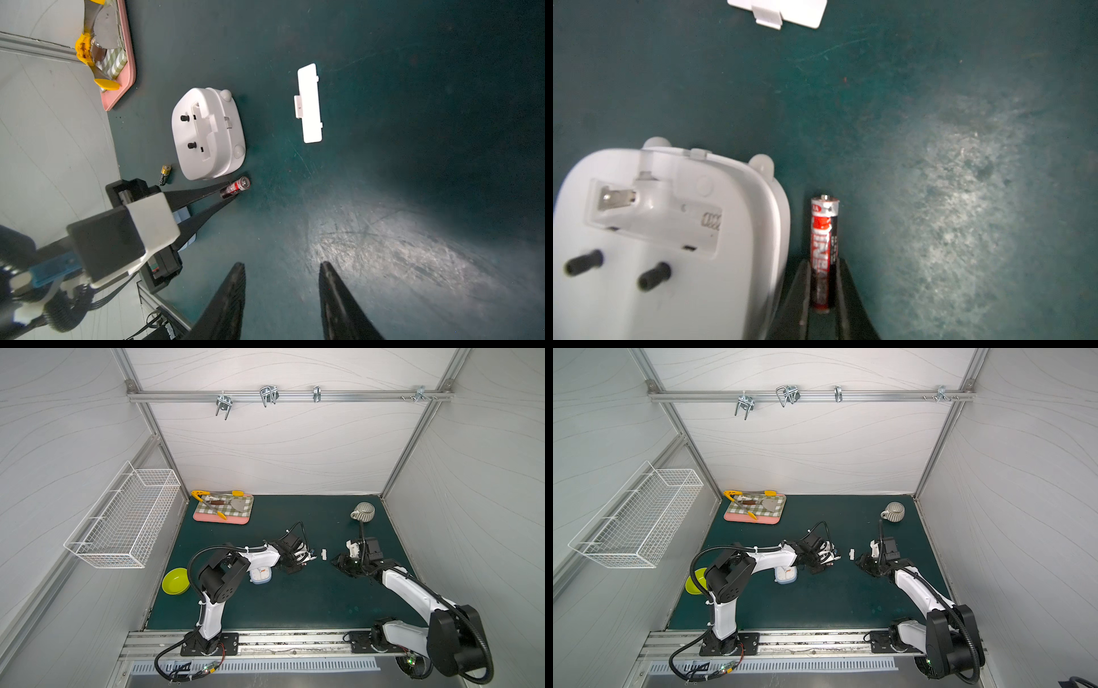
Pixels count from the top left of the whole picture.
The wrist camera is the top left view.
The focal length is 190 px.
From the wrist camera view, is the white compartment cover near column 308, row 102 on the gripper's left side?
A: Yes
B: No
B
Tell me the sideways offset of the alarm near column 206, row 132 relative to the end effector.
A: left: 0.07 m
B: right: 0.07 m
A
how far in front of the tool tip is the alarm near column 206, row 132, along the approach
A: 0.22 m
B: 0.12 m
C: 0.07 m
D: 0.04 m
B
